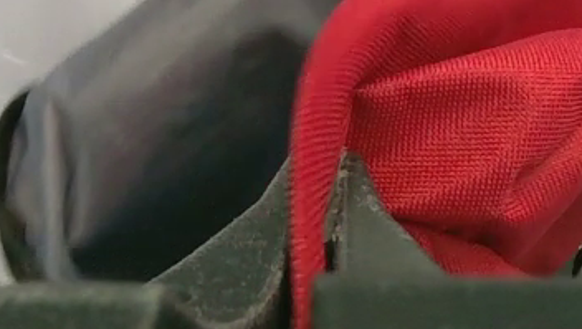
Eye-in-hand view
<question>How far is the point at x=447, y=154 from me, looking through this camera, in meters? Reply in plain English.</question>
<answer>Looking through the camera, the point at x=447, y=154 is about 0.14 m away.</answer>
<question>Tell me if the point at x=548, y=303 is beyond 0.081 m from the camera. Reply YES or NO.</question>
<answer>NO</answer>
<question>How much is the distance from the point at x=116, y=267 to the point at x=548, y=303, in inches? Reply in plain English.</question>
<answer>Measured in 3D, the distance from the point at x=116, y=267 to the point at x=548, y=303 is 10 in.</answer>
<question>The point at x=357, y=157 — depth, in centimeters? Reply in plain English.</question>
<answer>The camera sees the point at x=357, y=157 at a depth of 14 cm.</answer>
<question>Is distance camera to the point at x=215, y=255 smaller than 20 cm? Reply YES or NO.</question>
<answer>YES</answer>
